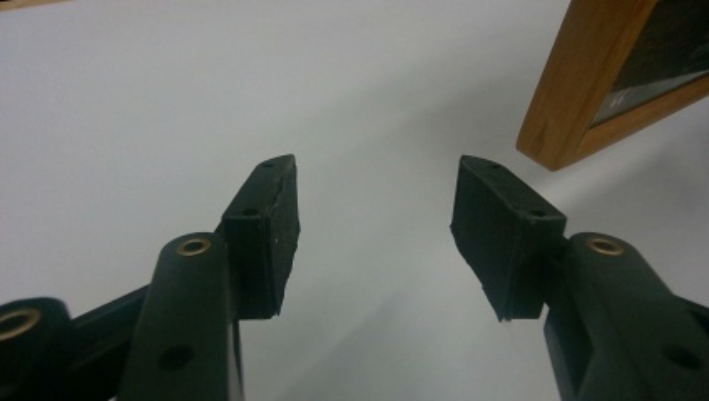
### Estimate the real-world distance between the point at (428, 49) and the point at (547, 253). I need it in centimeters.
Looks like 28.2 centimeters.

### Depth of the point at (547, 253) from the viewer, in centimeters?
The point at (547, 253) sits about 7.9 centimeters away.

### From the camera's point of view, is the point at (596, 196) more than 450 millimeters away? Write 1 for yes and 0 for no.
0

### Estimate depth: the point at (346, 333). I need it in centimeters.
Close to 14.1 centimeters.

